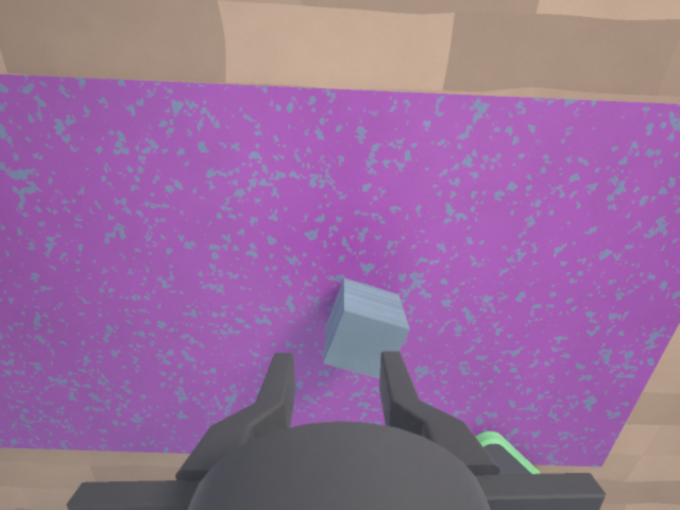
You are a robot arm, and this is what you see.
- fingertips to the spot at (x=9, y=80): 18 centimetres.
- fingertips → the block: 2 centimetres.
- claw tip to the spot at (x=170, y=428) distance: 15 centimetres.
- TCP correction for the spot at (x=136, y=376): 12 centimetres left, then 4 centimetres down.
